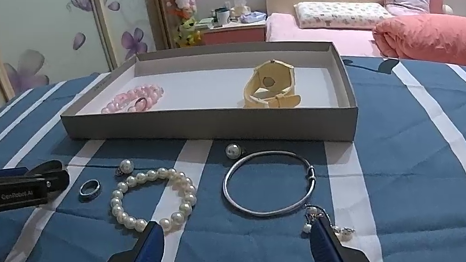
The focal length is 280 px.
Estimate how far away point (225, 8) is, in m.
1.974
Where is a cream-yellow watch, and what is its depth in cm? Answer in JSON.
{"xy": [274, 75], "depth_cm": 31.5}
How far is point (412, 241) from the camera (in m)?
0.152
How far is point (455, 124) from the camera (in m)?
0.242
